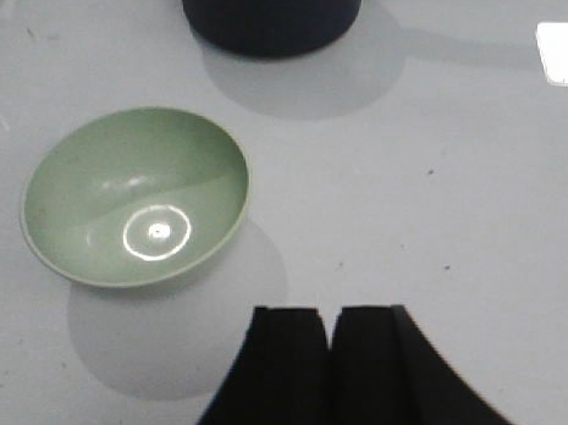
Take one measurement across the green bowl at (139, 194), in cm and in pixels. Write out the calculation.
Real span ≈ 13.6 cm
Edge pixels: (24, 234), (244, 161)
Apparent span = √((244 − 24)² + (234 − 161)²) = 232 px
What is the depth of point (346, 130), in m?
0.474
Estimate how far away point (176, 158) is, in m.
0.436
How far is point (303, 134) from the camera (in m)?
0.471
